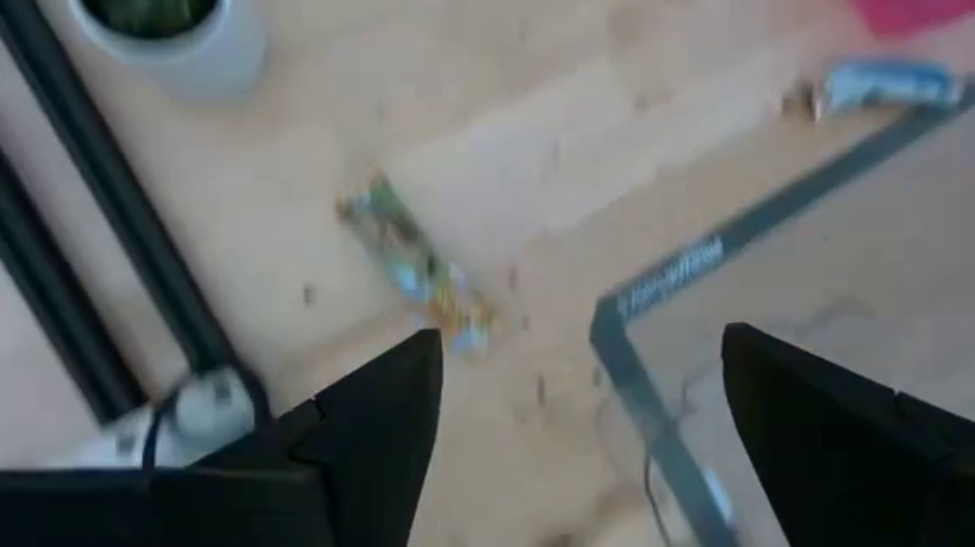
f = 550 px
Which side of the plant located at <150, 4>, right or left from the camera's view, can a gripper come in from sideways with no risk of bumping the tan-green bar located at <411, 267>? -> left
If I'm looking into the lens and want the plant located at <150, 4> moved next to the tan-green bar located at <411, 267>, do I move it to my right or left? -> left
